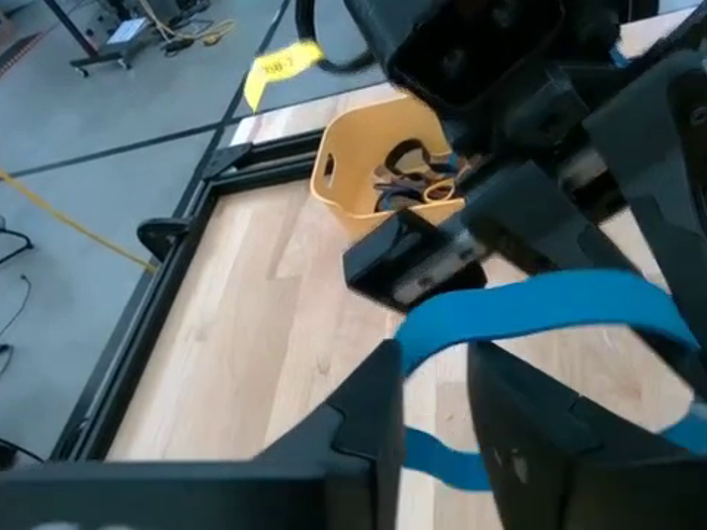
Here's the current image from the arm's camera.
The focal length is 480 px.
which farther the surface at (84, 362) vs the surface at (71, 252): The surface at (71, 252)
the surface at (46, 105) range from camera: 4.1 metres
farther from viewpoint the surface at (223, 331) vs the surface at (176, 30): The surface at (176, 30)
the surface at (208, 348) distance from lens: 0.5 metres
